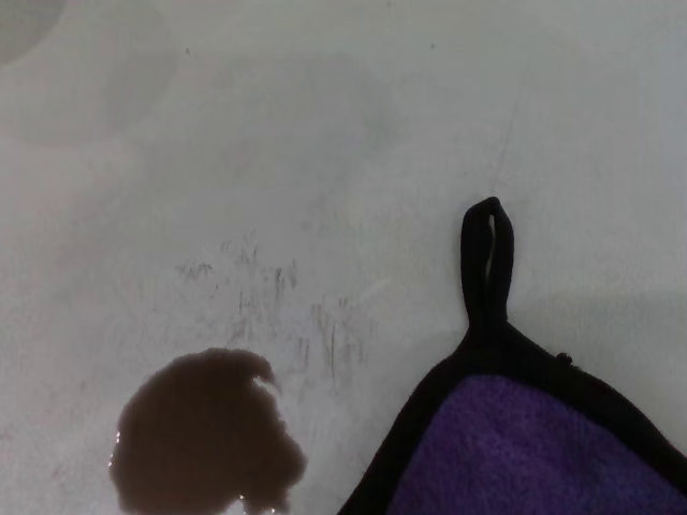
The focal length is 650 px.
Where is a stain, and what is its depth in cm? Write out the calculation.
Location: (205, 435)
Endpoints: (117, 431), (287, 431)
Apparent size = 287 − 117 = 170 px
True size ≈ 5.2 cm
Distance = focal length × true size ÷ apparent size = 650 × 5.2 ÷ 170 = 19.9 cm
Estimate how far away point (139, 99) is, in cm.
24.9
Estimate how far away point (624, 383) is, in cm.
21.0
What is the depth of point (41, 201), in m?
0.233
